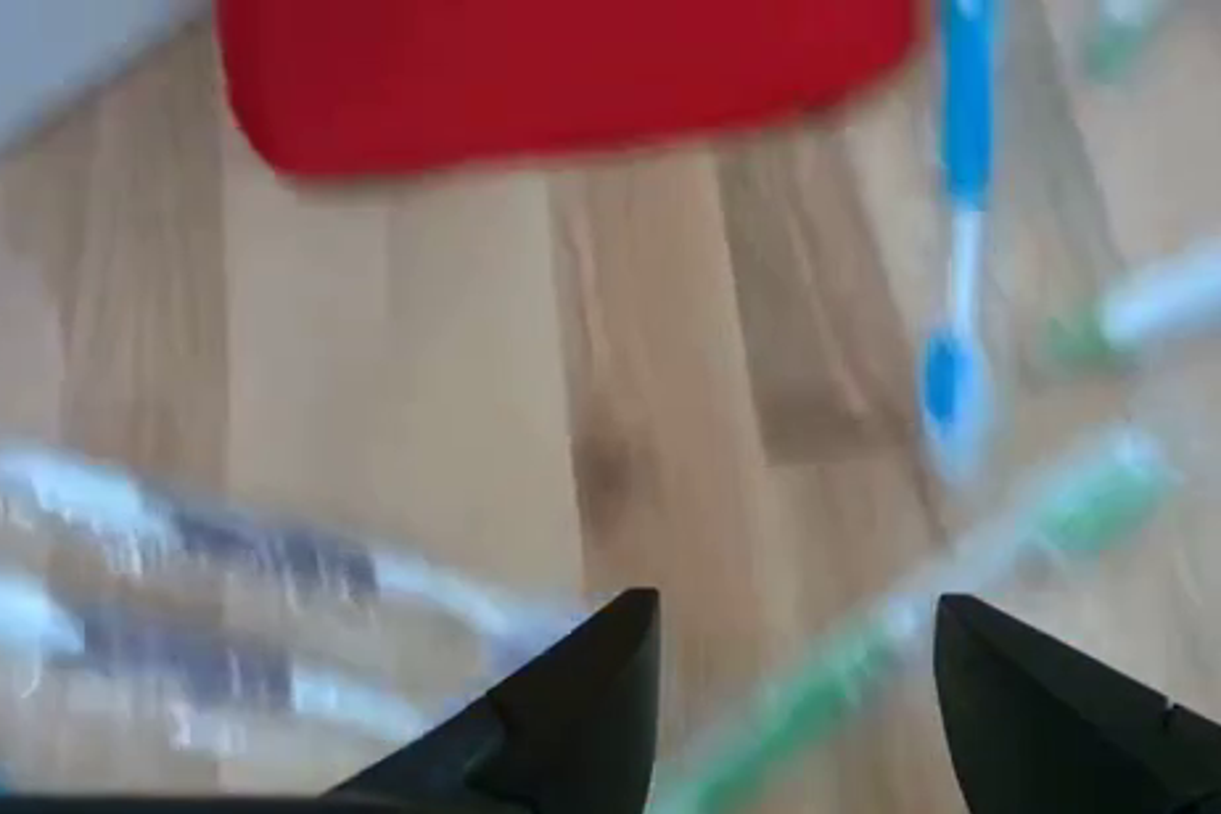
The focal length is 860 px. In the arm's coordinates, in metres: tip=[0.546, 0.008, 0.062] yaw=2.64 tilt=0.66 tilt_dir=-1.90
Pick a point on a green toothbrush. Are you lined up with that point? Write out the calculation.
Green toothbrush: pixel (1050, 511)
Going straight down, the gripper lands at: (816, 666)
Error right in the picture ≈ 0.049 m
Error up in the picture ≈ 0.030 m
Picture right, in the arm's axes = (cos(yaw), sin(yaw)) = (cos(2.64), sin(2.64)) = (-0.877, 0.481)
Picture up, in the arm's axes = (-sin(yaw), cos(yaw)) = (-0.481, -0.877)
Move = error right · picture right + error up · picture up = 0.049 · (-0.877, 0.481) + 0.030 · (-0.481, -0.877) = (-0.057, -0.003) m
Target = tip + move = (0.546, 0.008) + (-0.057, -0.003) = (0.489, 0.005) m
Distance to move = √((-0.057)² + (-0.003)²) = 0.057 m
Lined up (within 0.02 m)? 0.057 ≥ 0.02, so no
